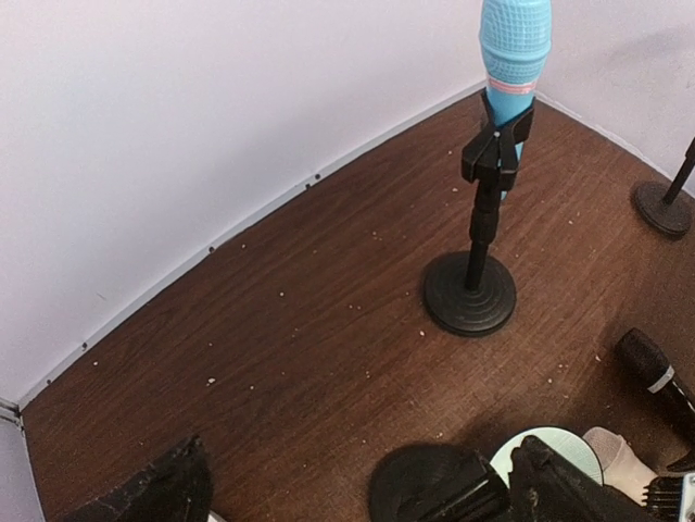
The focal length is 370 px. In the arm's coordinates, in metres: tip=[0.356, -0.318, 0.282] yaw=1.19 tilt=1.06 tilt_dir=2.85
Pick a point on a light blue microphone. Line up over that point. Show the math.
Light blue microphone: pixel (515, 26)
Going straight down, the gripper lands at: (402, 489)
Gap right in the picture: about 0.092 m
Gap up in the picture: about 0.188 m
Picture right, in the arm's axes = (cos(yaw), sin(yaw)) = (cos(1.19), sin(1.19)) = (0.372, 0.928)
Picture up, in the arm's axes = (-sin(yaw), cos(yaw)) = (-0.928, 0.372)
Move = gap right * picture right + gap up * picture up = 0.092 * (0.372, 0.928) + 0.188 * (-0.928, 0.372) = (-0.140, 0.155) m
Goal = tip + move = (0.356, -0.318) + (-0.140, 0.155) = (0.216, -0.163) m
Distance to move = sqrt((-0.140)^2 + 0.155^2) = 0.209 m
Lined up before moving (within 0.02 m)? 0.209 >= 0.02, so no
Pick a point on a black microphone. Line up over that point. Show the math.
Black microphone: pixel (637, 352)
Going straight down, the gripper lands at: (402, 489)
Gap right in the picture: about 0.258 m
Gap up in the picture: about 0.097 m
Picture right, in the arm's axes = (cos(yaw), sin(yaw)) = (cos(1.19), sin(1.19)) = (0.372, 0.928)
Picture up, in the arm's axes = (-sin(yaw), cos(yaw)) = (-0.928, 0.372)
Move = gap right * picture right + gap up * picture up = 0.258 * (0.372, 0.928) + 0.097 * (-0.928, 0.372) = (0.006, 0.276) m
Goal = tip + move = (0.356, -0.318) + (0.006, 0.276) = (0.362, -0.042) m
Distance to move = sqrt(0.006^2 + 0.276^2) = 0.276 m
Lined up before moving (within 0.02 m)? 0.276 >= 0.02, so no
